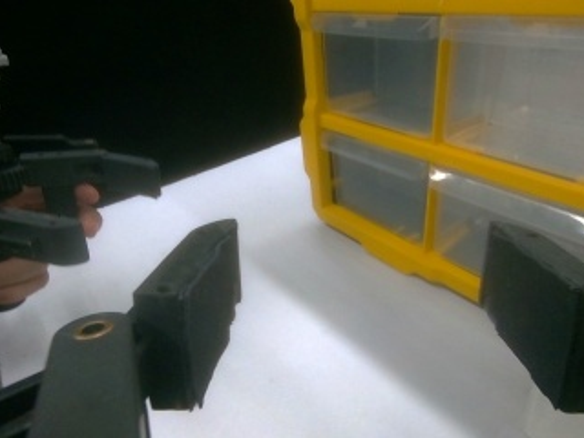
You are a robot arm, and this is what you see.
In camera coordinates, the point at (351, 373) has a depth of 10.3 inches.
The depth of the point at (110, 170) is 10.6 inches.
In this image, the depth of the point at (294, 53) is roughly 23.1 inches.
